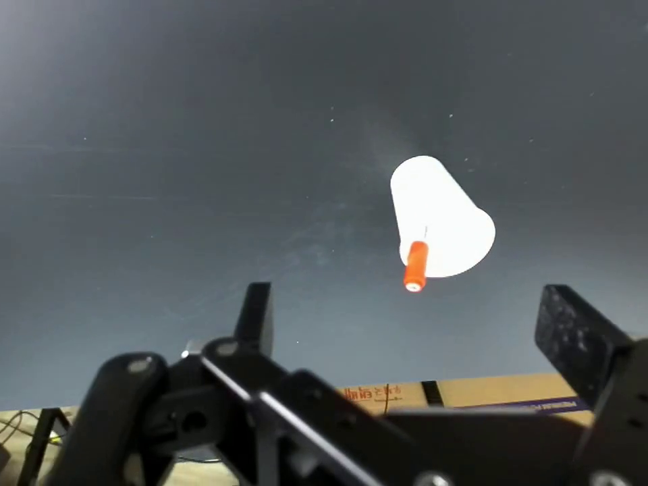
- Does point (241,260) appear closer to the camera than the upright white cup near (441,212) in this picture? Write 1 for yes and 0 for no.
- 0
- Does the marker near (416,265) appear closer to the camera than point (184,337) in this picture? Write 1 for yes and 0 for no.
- 1
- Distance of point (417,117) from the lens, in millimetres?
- 502mm
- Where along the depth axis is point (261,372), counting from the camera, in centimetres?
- 10.5cm
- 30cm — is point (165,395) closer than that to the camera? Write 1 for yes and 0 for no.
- 1
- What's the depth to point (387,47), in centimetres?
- 45.1cm
